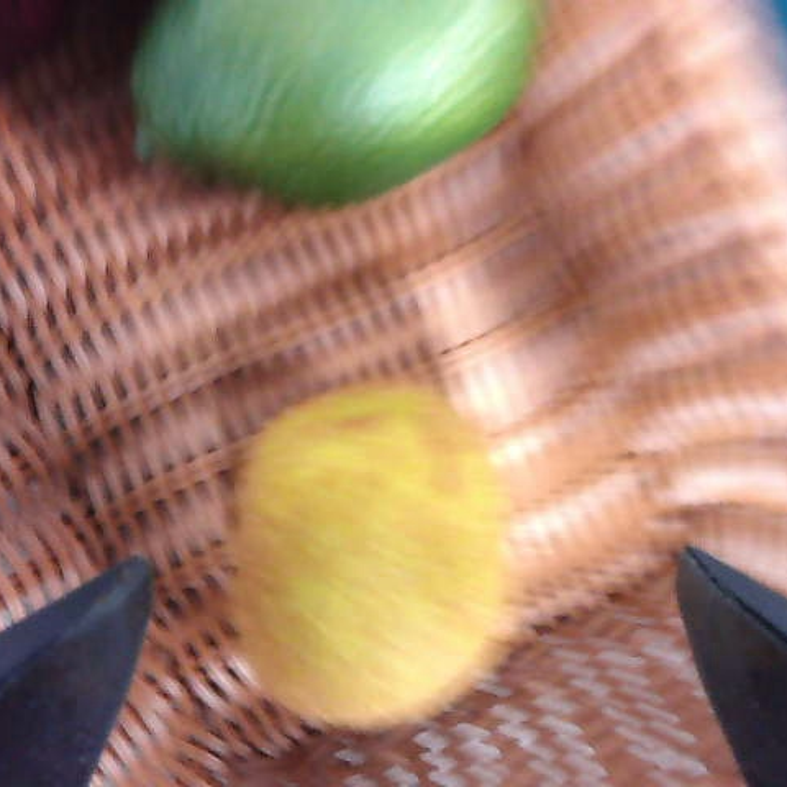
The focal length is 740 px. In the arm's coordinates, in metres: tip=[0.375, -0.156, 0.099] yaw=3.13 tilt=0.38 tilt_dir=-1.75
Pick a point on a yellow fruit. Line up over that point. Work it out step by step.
Yellow fruit: at (368, 556)
Spot straight below the gripper: (418, 557)
Gap right in the picture ~ -0.009 m
Gap up in the picture ~ 0.000 m
Picture right, in the arm's axes = (cos(yaw), sin(yaw)) = (cos(3.13), sin(3.13)) = (-1.000, 0.012)
Picture up, in the arm's axes = (-sin(yaw), cos(yaw)) = (-0.012, -1.000)
Move = gap right * picture right + gap up * picture up = -0.009 * (-1.000, 0.012) + 0.000 * (-0.012, -1.000) = (0.009, 0.000) m
New position = tip + move = (0.375, -0.156) + (0.009, 0.000) = (0.384, -0.156) m
Length of the move = sqrt(0.009**2 + 0.000**2) = 0.009 m
Lined up before moving (within 0.02 m)? 0.009 < 0.02, so yes
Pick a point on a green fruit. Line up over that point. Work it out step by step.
Green fruit: at (323, 92)
Spot straight below the gripper: (418, 557)
Gap right in the picture ~ -0.017 m
Gap up in the picture ~ 0.085 m
Picture right, in the arm's axes = (cos(yaw), sin(yaw)) = (cos(3.13), sin(3.13)) = (-1.000, 0.012)
Picture up, in the arm's axes = (-sin(yaw), cos(yaw)) = (-0.012, -1.000)
Move = gap right * picture right + gap up * picture up = -0.017 * (-1.000, 0.012) + 0.085 * (-0.012, -1.000) = (0.016, -0.085) m
New position = tip + move = (0.375, -0.156) + (0.016, -0.085) = (0.391, -0.241) m
Length of the move = sqrt(0.016**2 + (-0.085)**2) = 0.086 m
Lined up before moving (within 0.02 m)? 0.086 >= 0.02, so no
